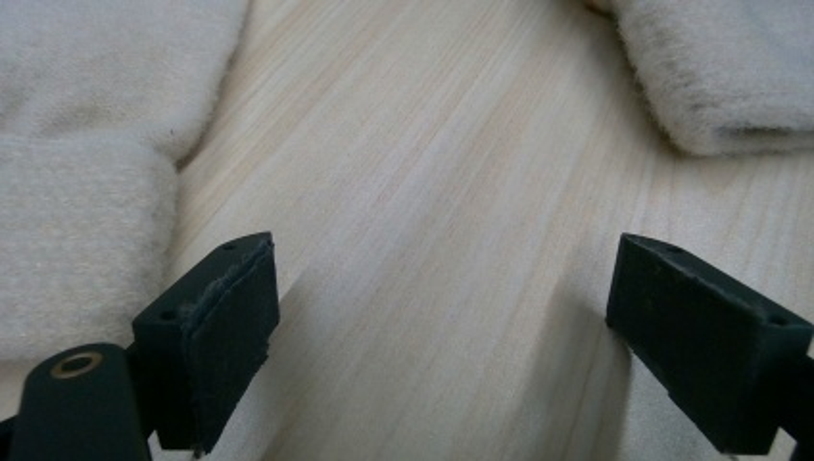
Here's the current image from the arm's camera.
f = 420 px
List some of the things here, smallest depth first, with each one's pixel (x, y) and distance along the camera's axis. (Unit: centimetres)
- beige fuzzy cloth: [718, 75], 12.1 cm
- beige fuzzy cloth: [100, 100], 13.6 cm

